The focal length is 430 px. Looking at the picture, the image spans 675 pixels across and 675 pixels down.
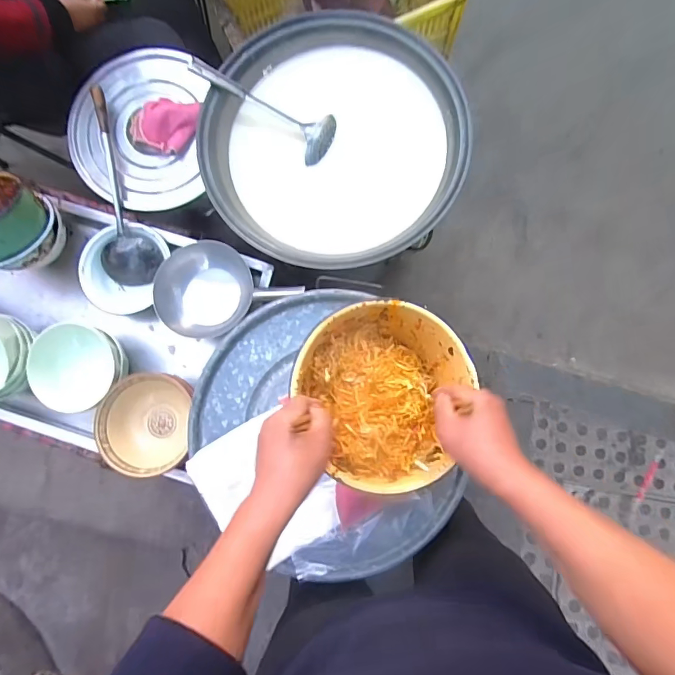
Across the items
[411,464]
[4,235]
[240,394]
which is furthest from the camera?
[4,235]

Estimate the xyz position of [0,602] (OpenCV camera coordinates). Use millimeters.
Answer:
(-920, 725, 1186)

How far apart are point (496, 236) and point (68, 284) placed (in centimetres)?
117.1

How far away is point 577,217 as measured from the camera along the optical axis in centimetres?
138.3

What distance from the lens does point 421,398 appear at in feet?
1.917

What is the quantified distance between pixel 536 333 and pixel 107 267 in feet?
3.859

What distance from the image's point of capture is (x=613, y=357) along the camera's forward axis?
1.333 metres

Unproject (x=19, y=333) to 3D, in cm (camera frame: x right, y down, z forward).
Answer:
(-62.4, -0.8, 85.4)

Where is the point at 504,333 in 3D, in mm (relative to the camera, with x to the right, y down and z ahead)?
(508, -11, 1318)

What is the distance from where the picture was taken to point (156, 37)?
38.54 inches

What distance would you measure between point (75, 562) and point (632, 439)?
166.3 centimetres

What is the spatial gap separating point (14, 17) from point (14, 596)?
1.418m

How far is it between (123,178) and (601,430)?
144.6cm

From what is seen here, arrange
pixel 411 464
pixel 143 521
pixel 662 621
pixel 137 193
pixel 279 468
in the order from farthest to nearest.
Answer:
pixel 143 521 → pixel 137 193 → pixel 411 464 → pixel 279 468 → pixel 662 621

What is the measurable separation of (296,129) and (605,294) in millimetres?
1090

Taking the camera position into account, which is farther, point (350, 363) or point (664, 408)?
point (664, 408)

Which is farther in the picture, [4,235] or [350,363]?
[4,235]

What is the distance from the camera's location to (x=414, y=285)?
1314mm

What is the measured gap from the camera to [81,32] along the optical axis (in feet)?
2.943

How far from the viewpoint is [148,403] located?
2.829 ft

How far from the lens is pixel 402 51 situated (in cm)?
85.4

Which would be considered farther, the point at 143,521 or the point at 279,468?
the point at 143,521

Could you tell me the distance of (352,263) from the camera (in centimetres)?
86.5
